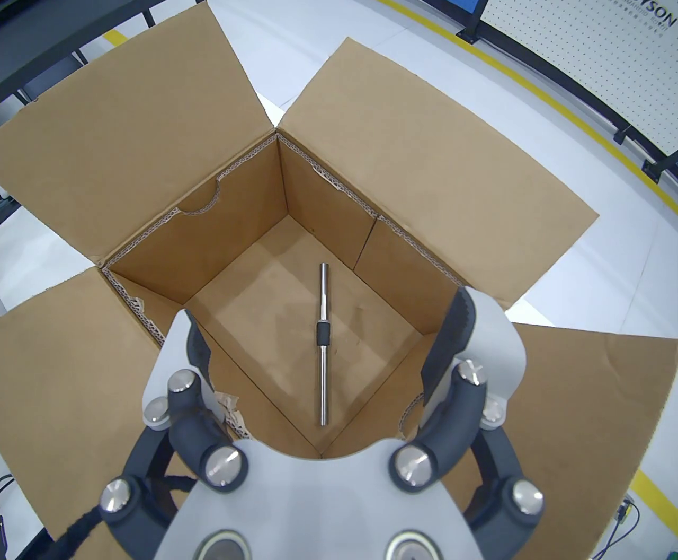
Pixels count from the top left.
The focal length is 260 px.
Q: Camera-wise, point (475, 174) or point (403, 389), which is closer?
Options: point (475, 174) | point (403, 389)
A: point (475, 174)
Q: Camera-wise, point (261, 219) or point (90, 496), which is closer?
Options: point (90, 496) | point (261, 219)
A: point (90, 496)
Q: Camera-wise, point (588, 518) or point (122, 370), which is closer?
Options: point (122, 370) | point (588, 518)
A: point (588, 518)
Q: how far is it point (122, 370) to point (261, 219)
Options: 35 cm | 24 cm
A: 24 cm
Q: What depth does the camera see point (381, 399) at?
Options: 101 cm | 56 cm | 31 cm
A: 31 cm
Q: Give me the direct distance from point (588, 518) to point (403, 389).
Options: 18 cm | 10 cm
A: 18 cm
